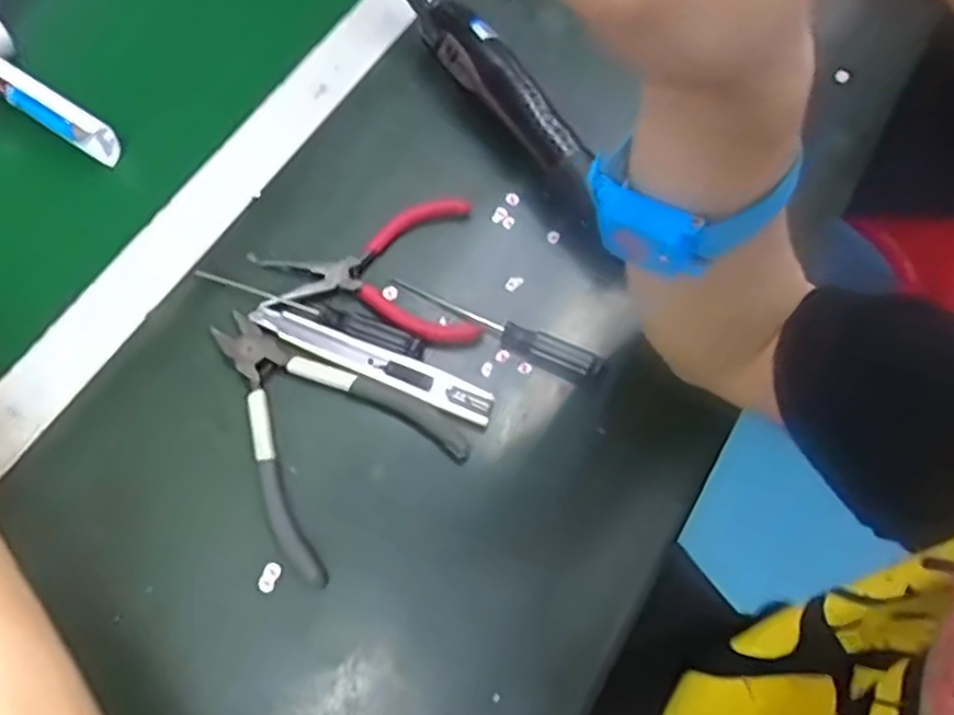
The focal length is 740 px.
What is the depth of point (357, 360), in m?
0.401
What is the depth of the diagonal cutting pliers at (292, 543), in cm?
39.5
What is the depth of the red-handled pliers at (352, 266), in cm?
42.6
